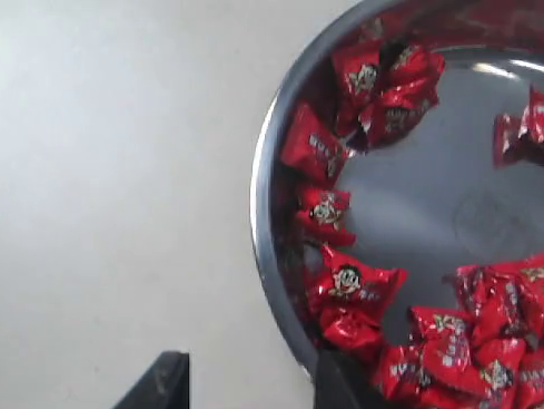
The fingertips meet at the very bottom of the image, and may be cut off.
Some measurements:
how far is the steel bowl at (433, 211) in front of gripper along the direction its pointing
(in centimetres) about 15.5 centimetres
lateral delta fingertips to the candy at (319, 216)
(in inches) right by 1.2 inches
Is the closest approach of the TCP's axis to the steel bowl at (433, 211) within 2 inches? no
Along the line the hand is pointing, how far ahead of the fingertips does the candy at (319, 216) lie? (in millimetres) about 128 millimetres
